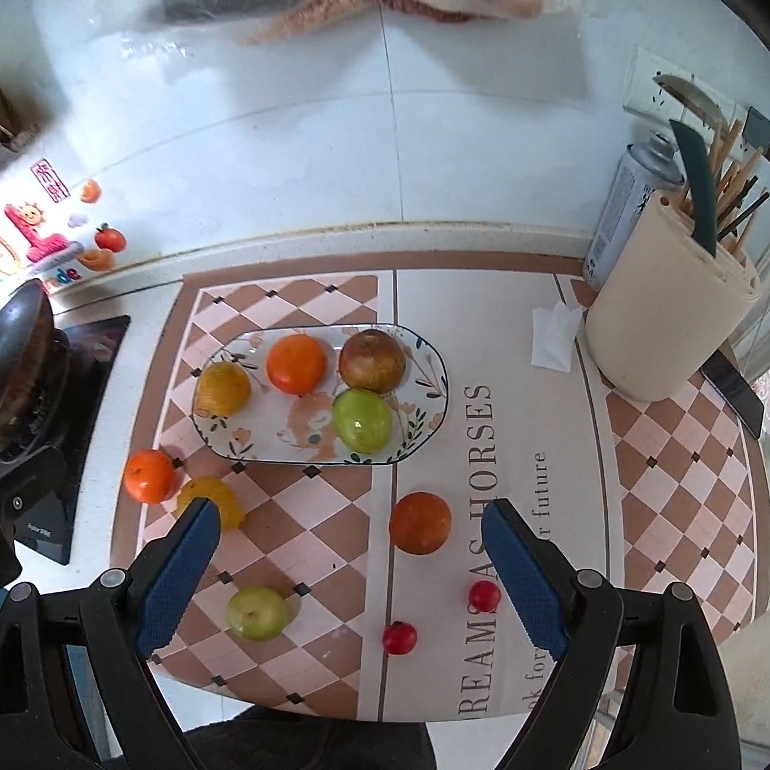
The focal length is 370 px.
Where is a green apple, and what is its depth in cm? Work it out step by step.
Pixel: (359, 413)
Edges: (362, 389), (362, 452)
Size in pixels = 452 - 389 = 63 px
Real size ~ 5.8 cm
Depth = focal length * real size / size in pixels = 370 * 5.8 / 63 = 34.1 cm
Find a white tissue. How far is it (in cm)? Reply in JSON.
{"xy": [554, 327], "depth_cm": 36.4}
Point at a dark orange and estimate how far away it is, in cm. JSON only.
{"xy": [419, 528], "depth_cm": 28.1}
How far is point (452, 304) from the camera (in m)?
0.43
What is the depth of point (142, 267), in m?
0.50
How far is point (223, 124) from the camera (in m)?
0.30
